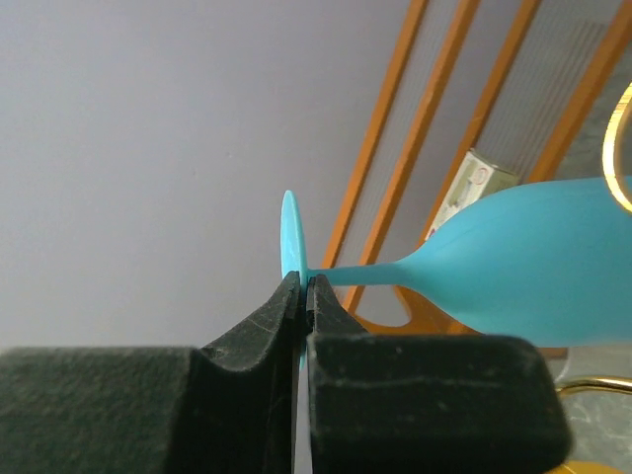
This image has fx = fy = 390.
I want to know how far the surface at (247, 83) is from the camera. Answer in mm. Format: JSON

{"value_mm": 520}

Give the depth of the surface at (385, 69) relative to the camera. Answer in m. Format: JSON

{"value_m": 0.561}

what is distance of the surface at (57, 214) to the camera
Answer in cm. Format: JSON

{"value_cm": 50.8}

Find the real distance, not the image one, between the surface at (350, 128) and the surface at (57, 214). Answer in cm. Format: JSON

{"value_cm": 41.6}

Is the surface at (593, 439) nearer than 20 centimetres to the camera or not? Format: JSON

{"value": false}

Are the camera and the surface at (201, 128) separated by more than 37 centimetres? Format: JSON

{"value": true}

